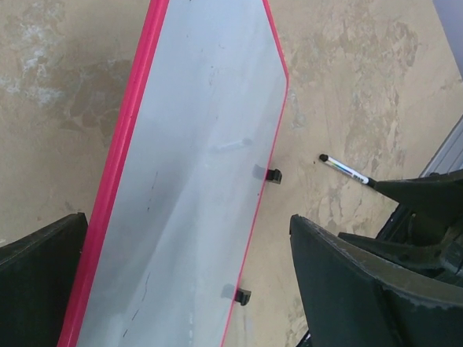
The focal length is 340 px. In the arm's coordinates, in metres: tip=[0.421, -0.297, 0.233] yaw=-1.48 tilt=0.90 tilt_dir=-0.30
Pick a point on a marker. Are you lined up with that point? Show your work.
Marker: pixel (325, 158)
Going straight down, the gripper lands at: (103, 184)
Error right in the picture ≈ 0.301 m
Error up in the picture ≈ 0.027 m
Picture right, in the arm's axes = (cos(yaw), sin(yaw)) = (cos(-1.48), sin(-1.48)) = (0.091, -0.996)
Picture up, in the arm's axes = (-sin(yaw), cos(yaw)) = (0.996, 0.091)
Move = error right × picture right + error up × picture up = 0.301 × (0.091, -0.996) + 0.027 × (0.996, 0.091) = (0.054, -0.297) m
New position = tip + move = (0.421, -0.297) + (0.054, -0.297) = (0.475, -0.594) m
Distance to move = √(0.054² + (-0.297)²) = 0.302 m
Lined up (within 0.02 m)? 0.302 ≥ 0.02, so no
